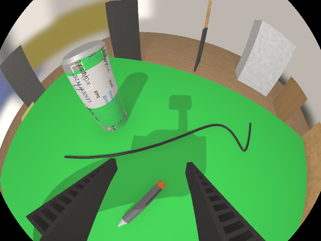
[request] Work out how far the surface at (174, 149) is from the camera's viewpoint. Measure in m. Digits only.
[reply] 0.160
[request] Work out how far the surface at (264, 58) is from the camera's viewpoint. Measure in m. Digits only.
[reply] 1.082
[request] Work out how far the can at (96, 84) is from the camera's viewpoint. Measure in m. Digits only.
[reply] 0.094
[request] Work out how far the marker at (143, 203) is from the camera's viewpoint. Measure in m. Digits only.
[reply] 0.106
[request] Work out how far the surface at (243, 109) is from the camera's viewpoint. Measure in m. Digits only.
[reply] 0.211
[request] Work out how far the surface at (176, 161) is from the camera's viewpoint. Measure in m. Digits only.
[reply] 0.150
